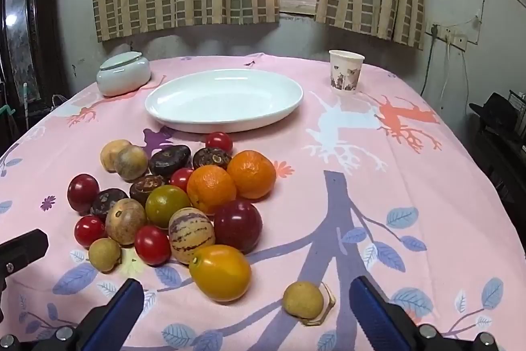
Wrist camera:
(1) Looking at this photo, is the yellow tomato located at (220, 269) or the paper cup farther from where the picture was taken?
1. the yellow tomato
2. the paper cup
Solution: 2
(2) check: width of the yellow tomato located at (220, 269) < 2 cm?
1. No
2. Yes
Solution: 1
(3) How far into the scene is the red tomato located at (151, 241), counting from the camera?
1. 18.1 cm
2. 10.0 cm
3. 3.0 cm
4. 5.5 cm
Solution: 1
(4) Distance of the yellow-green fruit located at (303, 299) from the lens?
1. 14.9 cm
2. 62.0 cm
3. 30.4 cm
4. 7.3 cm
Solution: 1
